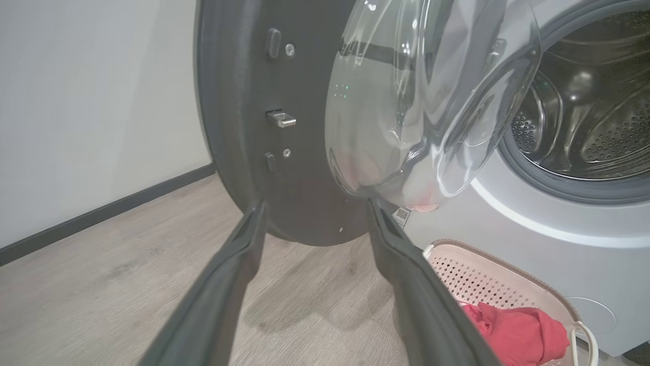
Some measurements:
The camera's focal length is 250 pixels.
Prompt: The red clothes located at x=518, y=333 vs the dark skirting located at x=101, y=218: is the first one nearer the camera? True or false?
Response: true

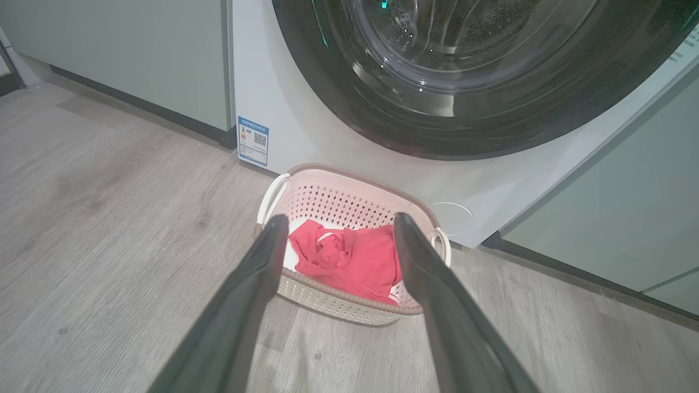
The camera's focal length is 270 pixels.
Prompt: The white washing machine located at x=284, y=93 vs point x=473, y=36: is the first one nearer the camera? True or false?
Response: false

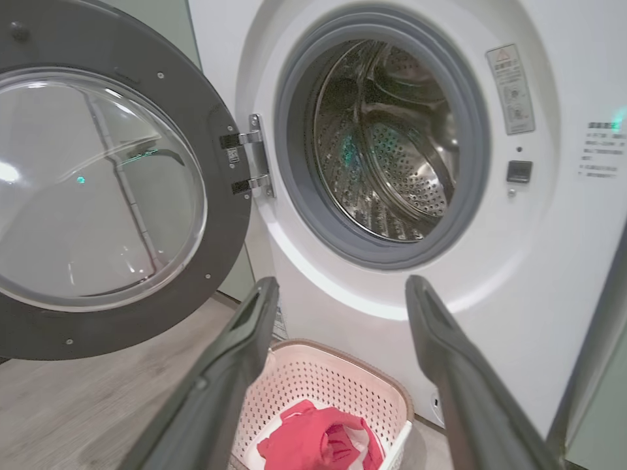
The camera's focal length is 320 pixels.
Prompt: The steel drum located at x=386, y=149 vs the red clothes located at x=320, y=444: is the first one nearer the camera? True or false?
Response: false

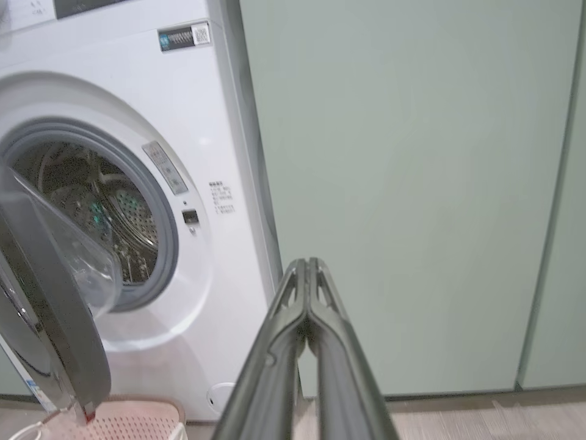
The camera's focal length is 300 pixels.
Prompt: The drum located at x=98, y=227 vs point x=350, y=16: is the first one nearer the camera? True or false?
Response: false

